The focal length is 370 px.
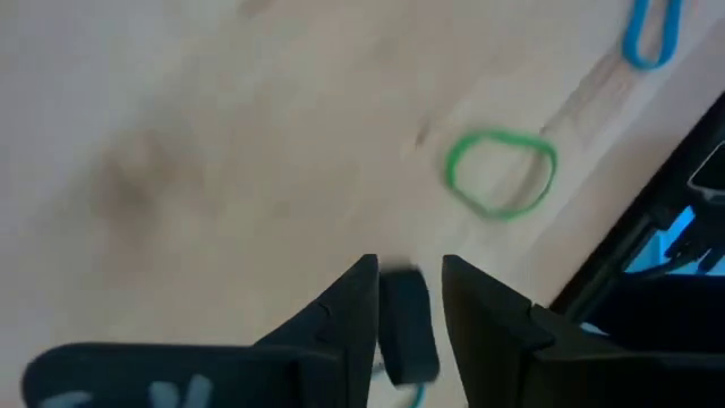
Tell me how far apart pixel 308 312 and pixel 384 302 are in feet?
0.364

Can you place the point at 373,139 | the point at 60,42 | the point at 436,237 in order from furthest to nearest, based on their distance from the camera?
the point at 436,237
the point at 373,139
the point at 60,42

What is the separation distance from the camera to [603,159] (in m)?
0.218

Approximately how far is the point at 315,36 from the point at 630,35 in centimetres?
18.0

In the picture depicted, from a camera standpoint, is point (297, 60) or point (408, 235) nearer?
point (297, 60)

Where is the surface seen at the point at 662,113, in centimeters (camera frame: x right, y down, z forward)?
(18.6, -5.9, 22.8)

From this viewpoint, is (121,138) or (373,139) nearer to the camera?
(121,138)

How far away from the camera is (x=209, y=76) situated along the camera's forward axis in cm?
13.9

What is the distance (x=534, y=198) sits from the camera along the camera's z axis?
0.675ft

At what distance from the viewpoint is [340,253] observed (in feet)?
0.564

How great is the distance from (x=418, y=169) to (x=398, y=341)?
81 millimetres

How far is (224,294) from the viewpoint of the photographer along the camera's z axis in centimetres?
15.7

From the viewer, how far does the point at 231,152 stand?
147 millimetres

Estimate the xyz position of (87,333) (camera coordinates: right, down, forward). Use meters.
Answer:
(-0.109, 0.049, 0.142)

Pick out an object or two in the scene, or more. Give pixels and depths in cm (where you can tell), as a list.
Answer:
- green rubber band (502,171)
- blue rubber band (655,32)
- small black block (404,329): 17.1 cm

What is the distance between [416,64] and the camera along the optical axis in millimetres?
166

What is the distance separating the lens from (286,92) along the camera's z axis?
0.149m
